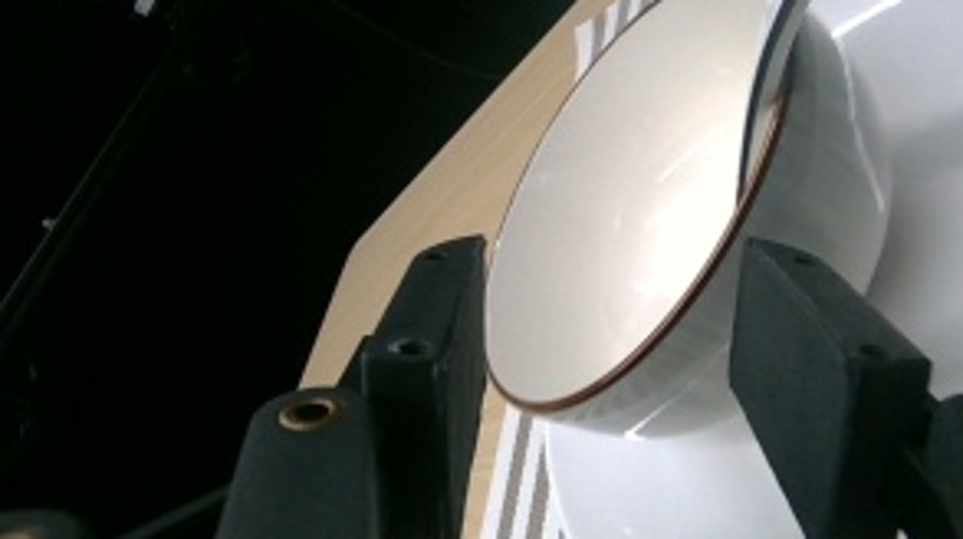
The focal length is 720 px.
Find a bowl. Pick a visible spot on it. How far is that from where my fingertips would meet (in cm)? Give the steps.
Where the fingertips would meet: pixel (597, 281), depth: about 11.2 cm
Bowl: pixel (632, 218), depth: about 21.7 cm
Forward = object depth - fingertip depth = 21.7 - 11.2 = 10.5 cm
Right of the fingertips: about 1.9 cm
Down from the fingertips: about -1.3 cm
Distance = sqrt(forward^2 + right^2 + down^2) = sqrt(10.5^2 + 1.9^2 + (-1.3)^2) = 10.7 cm
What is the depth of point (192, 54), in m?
1.437
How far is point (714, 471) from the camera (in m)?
0.194
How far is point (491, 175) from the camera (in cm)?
50.6
